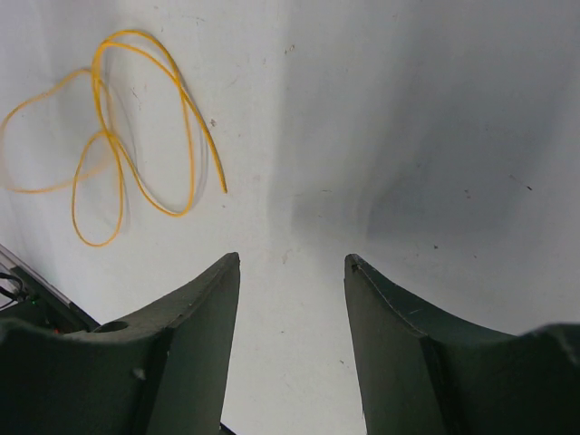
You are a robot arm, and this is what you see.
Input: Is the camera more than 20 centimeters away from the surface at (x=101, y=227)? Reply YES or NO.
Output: YES
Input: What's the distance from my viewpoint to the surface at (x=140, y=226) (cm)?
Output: The depth is 26.5 centimeters.
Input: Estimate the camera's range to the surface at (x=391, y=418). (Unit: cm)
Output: Roughly 7.7 centimeters.
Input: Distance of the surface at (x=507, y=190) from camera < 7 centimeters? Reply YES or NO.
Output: NO
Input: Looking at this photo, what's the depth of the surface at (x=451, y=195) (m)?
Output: Roughly 0.127 meters from the viewpoint.
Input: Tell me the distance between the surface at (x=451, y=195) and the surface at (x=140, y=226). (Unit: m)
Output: I'd say 0.221 meters.
